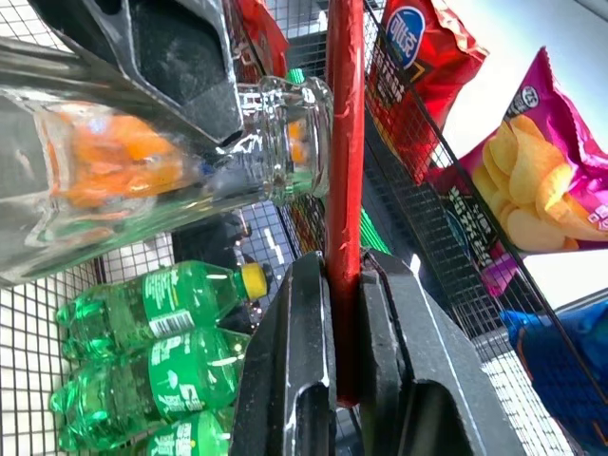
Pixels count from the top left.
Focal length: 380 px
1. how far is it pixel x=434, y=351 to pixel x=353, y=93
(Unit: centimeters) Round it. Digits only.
5
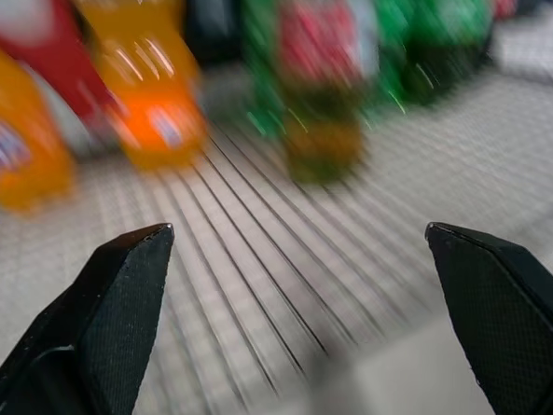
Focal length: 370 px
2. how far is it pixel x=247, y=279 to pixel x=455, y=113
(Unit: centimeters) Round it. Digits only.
24
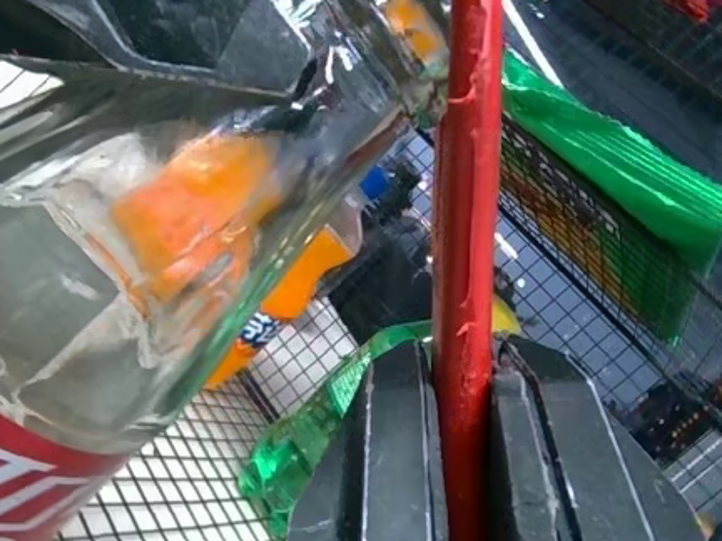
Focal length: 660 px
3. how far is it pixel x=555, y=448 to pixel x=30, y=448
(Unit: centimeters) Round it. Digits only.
8
